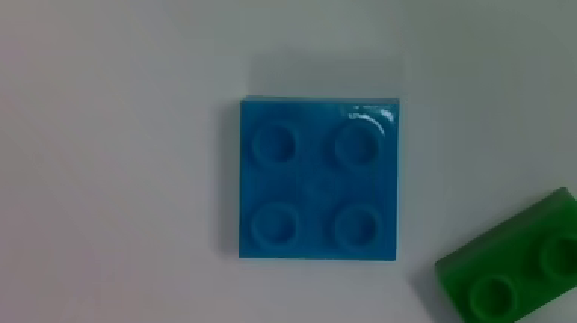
| depth reading for the blue block | 180 millimeters |
| green block (x, y) | (523, 283) |
